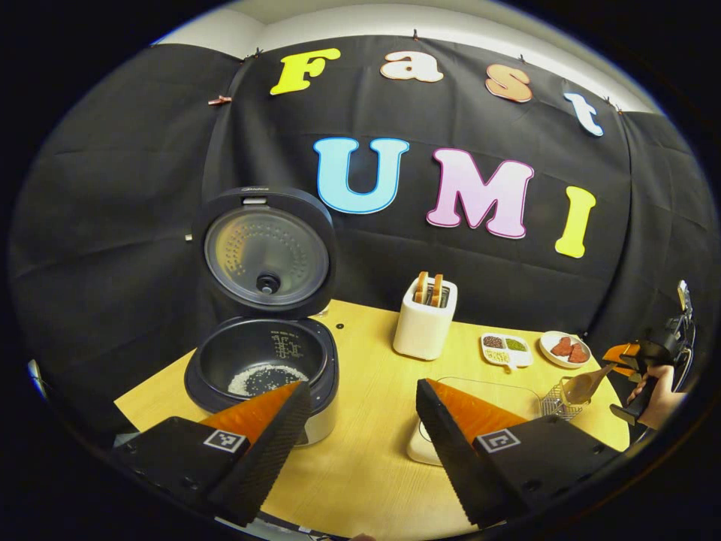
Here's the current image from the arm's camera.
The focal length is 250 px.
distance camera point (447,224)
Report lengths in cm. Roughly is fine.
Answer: 74
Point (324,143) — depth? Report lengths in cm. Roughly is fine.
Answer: 75
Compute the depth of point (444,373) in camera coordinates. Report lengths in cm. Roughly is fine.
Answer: 49
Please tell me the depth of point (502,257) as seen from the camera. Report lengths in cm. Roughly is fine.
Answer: 72
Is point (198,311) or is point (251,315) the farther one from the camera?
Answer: point (198,311)
